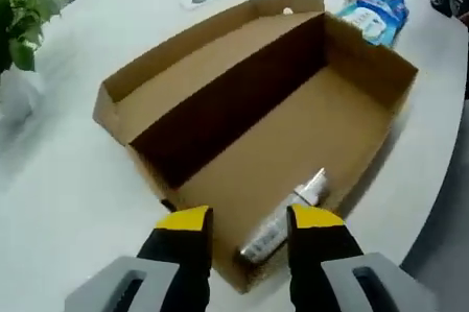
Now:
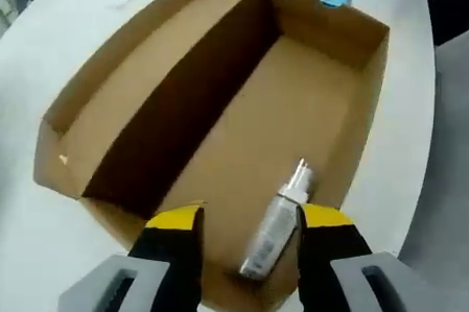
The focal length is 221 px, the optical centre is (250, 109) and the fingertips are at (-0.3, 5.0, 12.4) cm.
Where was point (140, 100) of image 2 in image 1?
[191, 91]
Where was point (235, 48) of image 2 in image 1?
[284, 67]
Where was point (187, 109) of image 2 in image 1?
[232, 106]
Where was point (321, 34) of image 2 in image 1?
[360, 70]
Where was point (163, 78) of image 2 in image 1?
[215, 77]
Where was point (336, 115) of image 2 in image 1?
[360, 140]
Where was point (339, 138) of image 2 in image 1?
[358, 158]
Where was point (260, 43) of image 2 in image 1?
[305, 68]
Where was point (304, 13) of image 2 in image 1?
[348, 48]
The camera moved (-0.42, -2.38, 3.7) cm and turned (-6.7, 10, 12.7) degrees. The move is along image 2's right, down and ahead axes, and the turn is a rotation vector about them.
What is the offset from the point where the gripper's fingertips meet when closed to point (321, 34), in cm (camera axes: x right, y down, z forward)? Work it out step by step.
In image 1: (360, 70)
Lens distortion: too large to triangulate
Depth: about 25.8 cm
Right of the camera: about 8.9 cm
Down from the camera: about -9.4 cm
Offset = (right, down, depth) - fingertips = (8.9, -9.4, 25.8) - (-0.3, 5.0, 12.4) = (9.2, -14.4, 13.4) cm
Between the fingers? no
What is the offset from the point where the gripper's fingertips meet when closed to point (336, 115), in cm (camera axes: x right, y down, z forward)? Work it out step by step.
In image 1: (360, 140)
Lens distortion: too large to triangulate
Depth: about 24.2 cm
Right of the camera: about 10.0 cm
Down from the camera: about 0.7 cm
Offset = (right, down, depth) - fingertips = (10.0, 0.7, 24.2) - (-0.3, 5.0, 12.4) = (10.3, -4.3, 11.8) cm
Between the fingers? no
